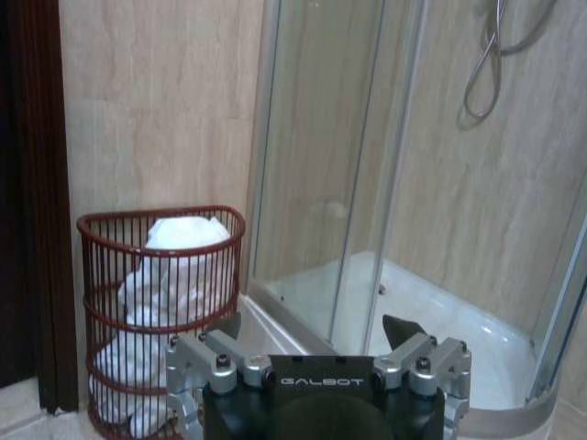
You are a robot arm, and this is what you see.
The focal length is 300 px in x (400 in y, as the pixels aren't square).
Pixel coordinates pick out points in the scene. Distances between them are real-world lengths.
Please compute the straight-line distance between the spot at pixel 72,76 and the spot at pixel 437,200. Tell me briefly.
Answer:
They're about 1.38 m apart.
Determine whether the spot at pixel 437,200 or the spot at pixel 72,76 is closer to the camera. Tell me briefly.
Answer:
The spot at pixel 72,76 is closer.
What's the camera's distance to the spot at pixel 406,258? Tell me briefly.
Answer:
About 1.53 m.
